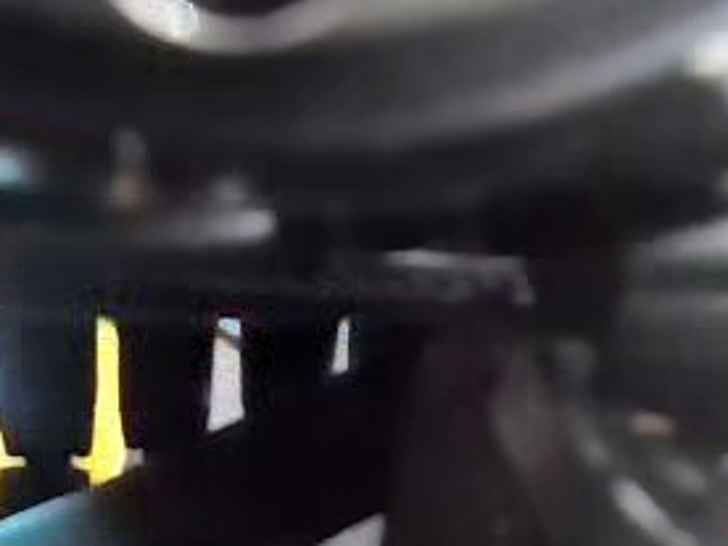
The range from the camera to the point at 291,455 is 0.089 m.
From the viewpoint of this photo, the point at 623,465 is 0.050 m away.
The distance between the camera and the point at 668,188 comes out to 0.058 m.
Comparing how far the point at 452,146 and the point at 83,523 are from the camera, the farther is the point at 83,523.
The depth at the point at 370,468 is 0.084 m.
